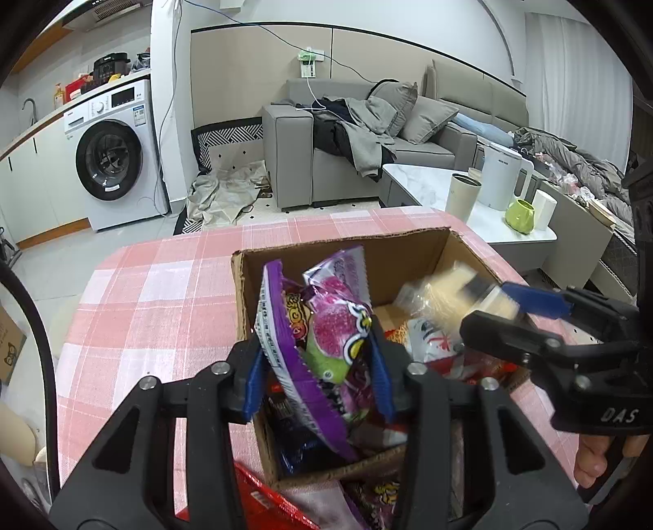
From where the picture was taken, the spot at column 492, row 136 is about 1454 mm away.
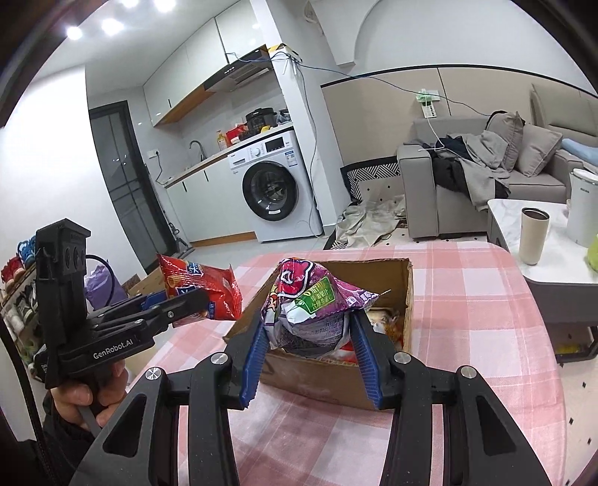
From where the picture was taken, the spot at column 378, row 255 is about 483 mm away.
